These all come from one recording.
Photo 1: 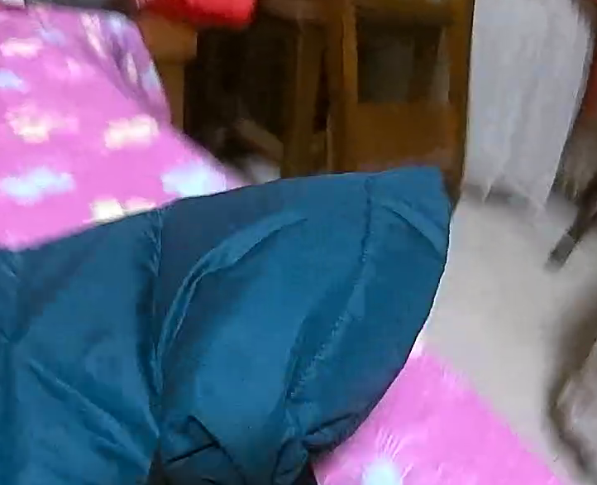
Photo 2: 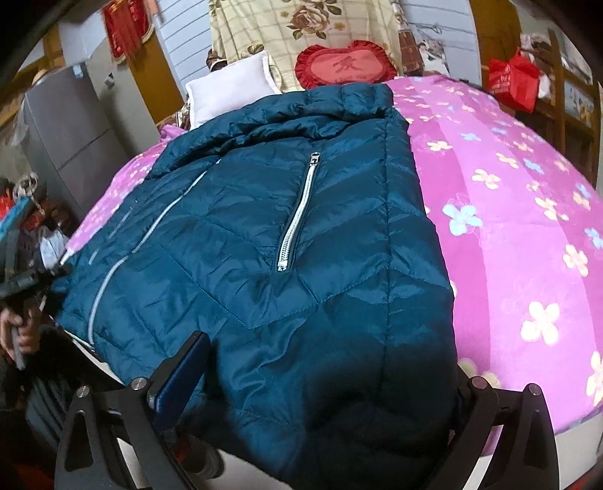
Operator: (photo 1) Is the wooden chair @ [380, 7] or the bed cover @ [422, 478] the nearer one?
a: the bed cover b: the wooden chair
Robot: a
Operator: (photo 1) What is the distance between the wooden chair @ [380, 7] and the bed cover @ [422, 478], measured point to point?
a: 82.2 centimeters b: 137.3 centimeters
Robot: a
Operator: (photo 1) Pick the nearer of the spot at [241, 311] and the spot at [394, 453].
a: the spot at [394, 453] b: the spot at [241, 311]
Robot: b
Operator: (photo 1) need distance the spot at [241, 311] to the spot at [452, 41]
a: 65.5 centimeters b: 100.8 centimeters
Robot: b
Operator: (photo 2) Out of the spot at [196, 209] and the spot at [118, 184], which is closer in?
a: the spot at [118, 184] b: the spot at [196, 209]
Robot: b
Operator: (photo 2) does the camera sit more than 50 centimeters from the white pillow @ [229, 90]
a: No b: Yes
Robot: b
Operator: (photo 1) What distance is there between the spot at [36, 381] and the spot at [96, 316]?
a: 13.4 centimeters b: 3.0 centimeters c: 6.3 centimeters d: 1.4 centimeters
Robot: b
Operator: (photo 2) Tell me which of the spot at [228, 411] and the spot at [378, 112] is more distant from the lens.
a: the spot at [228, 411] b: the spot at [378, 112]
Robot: b
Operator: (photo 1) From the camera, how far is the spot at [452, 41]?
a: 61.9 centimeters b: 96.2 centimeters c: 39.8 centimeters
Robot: b
